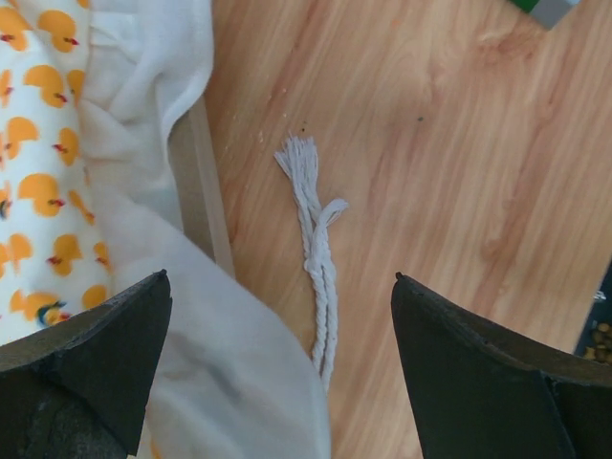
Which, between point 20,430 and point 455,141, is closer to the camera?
point 20,430

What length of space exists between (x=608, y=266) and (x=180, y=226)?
29.7 cm

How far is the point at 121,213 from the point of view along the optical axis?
0.177 m

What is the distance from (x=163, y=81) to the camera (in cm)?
17.6

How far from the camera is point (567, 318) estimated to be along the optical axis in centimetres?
28.7

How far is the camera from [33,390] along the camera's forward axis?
0.064 m

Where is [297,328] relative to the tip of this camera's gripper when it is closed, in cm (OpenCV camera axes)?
(0.3, 5.4, 15.3)

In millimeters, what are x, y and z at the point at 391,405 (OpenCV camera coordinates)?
(60, 125, 295)

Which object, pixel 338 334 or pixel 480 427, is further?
pixel 338 334

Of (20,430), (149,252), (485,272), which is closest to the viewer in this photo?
(20,430)

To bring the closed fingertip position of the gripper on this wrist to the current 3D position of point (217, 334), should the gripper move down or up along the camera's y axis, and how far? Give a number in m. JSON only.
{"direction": "down", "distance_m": 0.026}

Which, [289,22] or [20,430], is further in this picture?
[289,22]

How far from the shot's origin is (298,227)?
30.5 cm

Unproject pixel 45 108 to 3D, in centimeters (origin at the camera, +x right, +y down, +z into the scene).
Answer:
(-9.8, -4.6, 14.9)

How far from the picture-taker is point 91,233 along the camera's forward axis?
6.34 inches

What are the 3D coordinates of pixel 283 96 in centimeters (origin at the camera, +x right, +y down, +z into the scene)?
(-1.7, -10.0, 30.9)

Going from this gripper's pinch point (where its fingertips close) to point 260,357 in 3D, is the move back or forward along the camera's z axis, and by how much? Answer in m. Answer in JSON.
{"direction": "forward", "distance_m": 0.026}

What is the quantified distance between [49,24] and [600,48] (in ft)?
1.094

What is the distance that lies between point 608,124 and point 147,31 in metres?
0.296

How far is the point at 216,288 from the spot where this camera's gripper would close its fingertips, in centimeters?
3.8

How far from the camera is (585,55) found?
0.291 m

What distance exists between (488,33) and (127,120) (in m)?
0.253

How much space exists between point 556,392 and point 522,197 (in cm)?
26.0

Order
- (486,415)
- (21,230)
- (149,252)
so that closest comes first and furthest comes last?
(486,415)
(21,230)
(149,252)

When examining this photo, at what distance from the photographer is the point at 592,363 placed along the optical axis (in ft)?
0.256

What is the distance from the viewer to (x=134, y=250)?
16.9 cm

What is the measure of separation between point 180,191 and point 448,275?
19.7 cm
